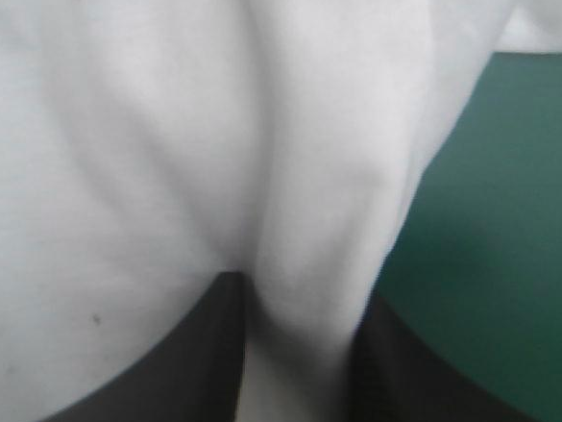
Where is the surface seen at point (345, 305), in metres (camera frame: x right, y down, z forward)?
(0.014, 0.021, 0.106)

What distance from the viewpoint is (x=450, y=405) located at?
0.07m

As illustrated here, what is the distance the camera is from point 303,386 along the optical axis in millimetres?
124

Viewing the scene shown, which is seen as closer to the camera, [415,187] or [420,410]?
[420,410]

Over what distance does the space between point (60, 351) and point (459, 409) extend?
0.349 ft

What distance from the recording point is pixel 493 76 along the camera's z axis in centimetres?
10.9

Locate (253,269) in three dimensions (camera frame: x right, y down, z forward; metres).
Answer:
(-0.007, 0.015, 0.125)

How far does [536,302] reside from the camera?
0.12m

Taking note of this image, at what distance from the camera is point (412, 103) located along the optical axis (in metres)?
0.11

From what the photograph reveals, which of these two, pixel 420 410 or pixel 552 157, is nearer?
pixel 420 410

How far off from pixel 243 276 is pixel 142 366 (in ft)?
0.13

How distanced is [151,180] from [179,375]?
0.192 ft

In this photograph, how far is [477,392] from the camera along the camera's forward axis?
7.3cm

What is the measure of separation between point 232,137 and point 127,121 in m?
0.03

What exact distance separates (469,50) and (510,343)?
2.94 inches

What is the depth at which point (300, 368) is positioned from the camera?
123 millimetres

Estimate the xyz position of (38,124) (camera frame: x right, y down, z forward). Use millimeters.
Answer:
(-60, -22, 119)

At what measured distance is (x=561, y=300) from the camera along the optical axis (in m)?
0.12

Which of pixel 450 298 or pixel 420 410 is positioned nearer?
pixel 420 410

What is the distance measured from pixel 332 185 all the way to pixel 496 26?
5.2 centimetres

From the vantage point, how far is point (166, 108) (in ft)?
0.38
